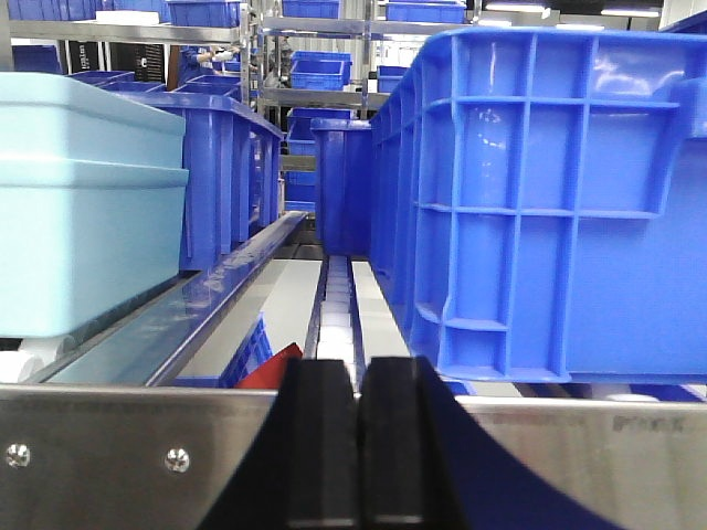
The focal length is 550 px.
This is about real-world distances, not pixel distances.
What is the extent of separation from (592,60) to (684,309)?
0.14 m

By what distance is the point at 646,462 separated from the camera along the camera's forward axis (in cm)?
21.1

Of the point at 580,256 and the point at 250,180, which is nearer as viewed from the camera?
the point at 580,256

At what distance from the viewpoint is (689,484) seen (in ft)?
0.70

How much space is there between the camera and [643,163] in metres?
0.27

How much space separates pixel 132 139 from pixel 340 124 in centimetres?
34.5

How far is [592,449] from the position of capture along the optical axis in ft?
0.69

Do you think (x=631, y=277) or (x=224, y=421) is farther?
(x=631, y=277)

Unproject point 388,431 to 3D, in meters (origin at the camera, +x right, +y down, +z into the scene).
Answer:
(0.006, 0.030, 0.088)

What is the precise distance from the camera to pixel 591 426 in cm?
21.0

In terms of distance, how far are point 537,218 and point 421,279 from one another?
0.229 feet

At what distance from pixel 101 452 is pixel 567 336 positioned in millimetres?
213

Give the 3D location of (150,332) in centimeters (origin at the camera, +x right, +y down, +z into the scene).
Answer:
(-12.0, 5.1, 32.7)

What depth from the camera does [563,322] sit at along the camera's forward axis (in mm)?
272

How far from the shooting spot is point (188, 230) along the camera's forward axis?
526mm

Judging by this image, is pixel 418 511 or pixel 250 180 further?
pixel 250 180

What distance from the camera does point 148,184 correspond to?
42.1cm
